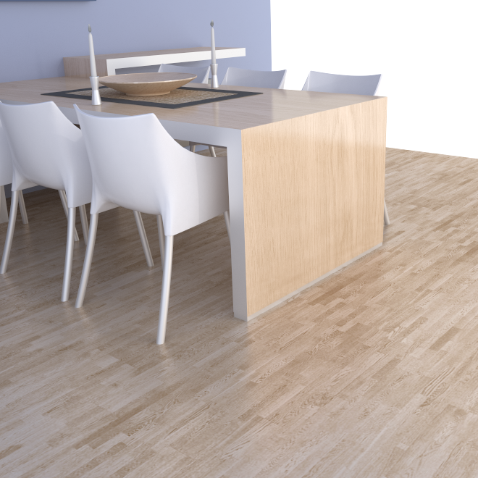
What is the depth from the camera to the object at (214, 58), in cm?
337.9
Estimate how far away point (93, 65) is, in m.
2.795
